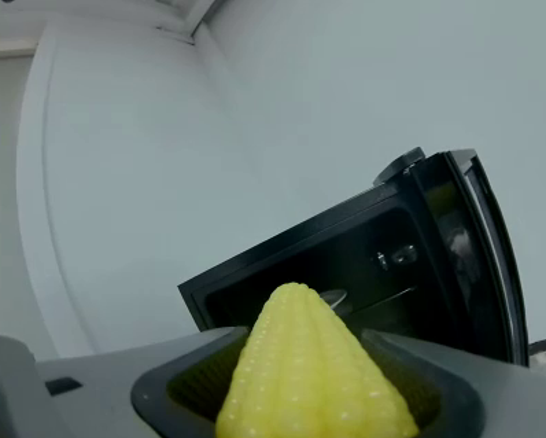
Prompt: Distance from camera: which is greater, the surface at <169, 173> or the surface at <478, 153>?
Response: surface at <169, 173>

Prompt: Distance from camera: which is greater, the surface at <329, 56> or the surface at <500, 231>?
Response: surface at <329, 56>

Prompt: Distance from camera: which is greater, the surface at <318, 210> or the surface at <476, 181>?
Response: surface at <318, 210>

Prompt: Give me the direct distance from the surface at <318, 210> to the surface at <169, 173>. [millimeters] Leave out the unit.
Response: 642

